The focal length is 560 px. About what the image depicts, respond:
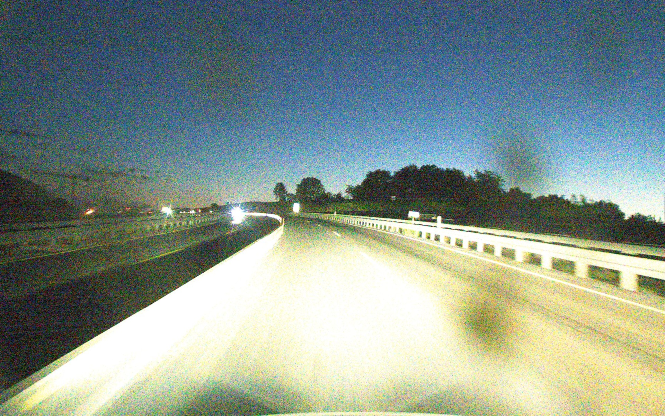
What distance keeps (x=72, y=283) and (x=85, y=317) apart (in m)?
3.73

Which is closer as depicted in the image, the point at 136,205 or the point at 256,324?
the point at 256,324

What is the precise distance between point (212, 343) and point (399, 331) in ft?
7.46

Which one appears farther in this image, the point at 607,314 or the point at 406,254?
the point at 406,254

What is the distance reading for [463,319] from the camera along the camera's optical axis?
780 centimetres

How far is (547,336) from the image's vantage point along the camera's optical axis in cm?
678

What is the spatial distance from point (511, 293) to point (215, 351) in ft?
20.8

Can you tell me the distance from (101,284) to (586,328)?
28.2 feet

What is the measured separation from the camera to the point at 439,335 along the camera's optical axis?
6838 mm

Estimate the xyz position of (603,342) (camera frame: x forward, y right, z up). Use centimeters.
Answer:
(649, 309, -152)

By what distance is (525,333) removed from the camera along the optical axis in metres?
7.01

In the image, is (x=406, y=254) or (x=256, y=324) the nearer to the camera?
(x=256, y=324)

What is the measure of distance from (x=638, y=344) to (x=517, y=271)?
7.58m

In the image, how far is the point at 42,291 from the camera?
9898mm

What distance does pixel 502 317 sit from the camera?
7964mm

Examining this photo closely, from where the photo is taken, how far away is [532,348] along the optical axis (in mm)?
6202

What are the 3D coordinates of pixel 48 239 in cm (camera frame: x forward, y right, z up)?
(1802, -933, -106)

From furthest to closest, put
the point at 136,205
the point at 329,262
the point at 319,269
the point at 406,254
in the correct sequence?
the point at 136,205 > the point at 406,254 > the point at 329,262 > the point at 319,269

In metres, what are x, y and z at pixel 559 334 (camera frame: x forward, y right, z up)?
(6.88, 2.72, -1.53)

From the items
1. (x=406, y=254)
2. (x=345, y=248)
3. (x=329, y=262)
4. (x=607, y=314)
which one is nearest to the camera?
(x=607, y=314)

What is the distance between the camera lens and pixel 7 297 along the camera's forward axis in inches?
357

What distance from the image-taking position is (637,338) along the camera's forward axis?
6.79m

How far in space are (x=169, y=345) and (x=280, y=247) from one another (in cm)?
1585
